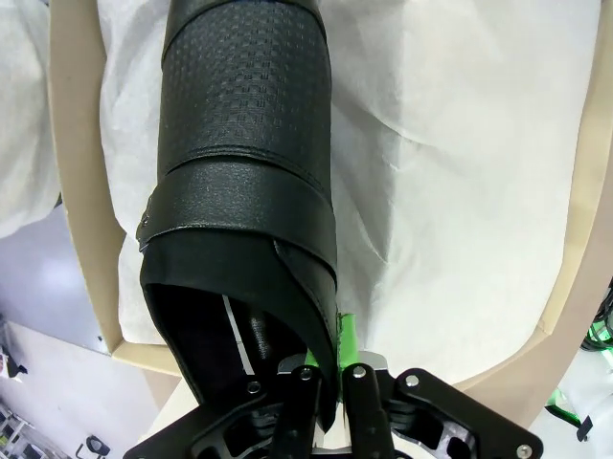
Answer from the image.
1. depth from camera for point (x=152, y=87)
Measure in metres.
0.190
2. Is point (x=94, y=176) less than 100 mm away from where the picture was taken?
nope
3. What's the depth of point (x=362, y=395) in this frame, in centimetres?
10.3
